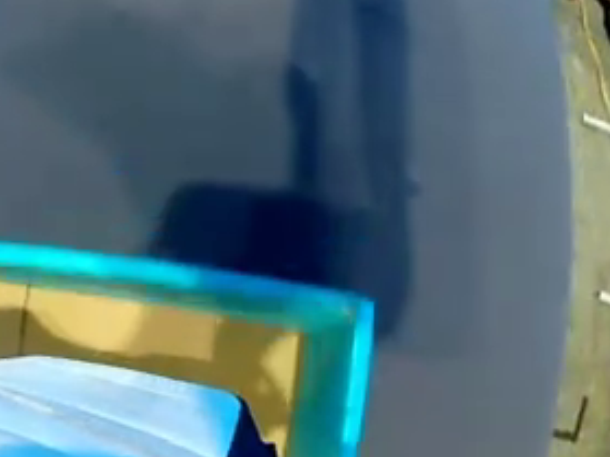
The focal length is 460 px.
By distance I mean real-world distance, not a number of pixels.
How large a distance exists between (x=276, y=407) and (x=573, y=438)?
127.9cm

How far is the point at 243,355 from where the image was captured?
31.3 centimetres

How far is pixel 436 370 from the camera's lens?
13.32 inches

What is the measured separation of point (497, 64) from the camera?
41.9 cm

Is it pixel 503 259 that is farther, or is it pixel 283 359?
pixel 503 259

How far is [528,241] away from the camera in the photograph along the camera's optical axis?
1.241 feet

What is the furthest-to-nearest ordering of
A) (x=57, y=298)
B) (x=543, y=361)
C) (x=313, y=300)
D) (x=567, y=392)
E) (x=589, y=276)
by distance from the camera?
(x=589, y=276) > (x=567, y=392) > (x=543, y=361) > (x=57, y=298) > (x=313, y=300)

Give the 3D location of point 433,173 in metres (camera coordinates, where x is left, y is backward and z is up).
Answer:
(-0.106, -0.376, 0.049)

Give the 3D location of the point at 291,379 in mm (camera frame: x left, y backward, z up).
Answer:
(9, -314, -106)

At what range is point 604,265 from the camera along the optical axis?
1277 millimetres

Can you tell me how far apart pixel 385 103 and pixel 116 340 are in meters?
0.285

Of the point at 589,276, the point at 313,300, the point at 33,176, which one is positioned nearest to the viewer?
the point at 313,300

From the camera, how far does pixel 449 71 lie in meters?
0.405

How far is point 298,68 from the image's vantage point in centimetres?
37.9

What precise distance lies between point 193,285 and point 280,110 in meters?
0.216

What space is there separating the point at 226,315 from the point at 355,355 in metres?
0.148

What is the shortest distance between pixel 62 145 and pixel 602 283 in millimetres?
1483

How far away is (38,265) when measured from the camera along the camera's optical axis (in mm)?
181

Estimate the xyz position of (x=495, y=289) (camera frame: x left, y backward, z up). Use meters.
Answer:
(-0.159, -0.362, -0.045)

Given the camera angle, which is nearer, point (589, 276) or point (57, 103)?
point (57, 103)

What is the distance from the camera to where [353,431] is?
18.4 centimetres

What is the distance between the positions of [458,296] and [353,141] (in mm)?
149

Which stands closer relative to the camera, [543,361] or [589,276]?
[543,361]
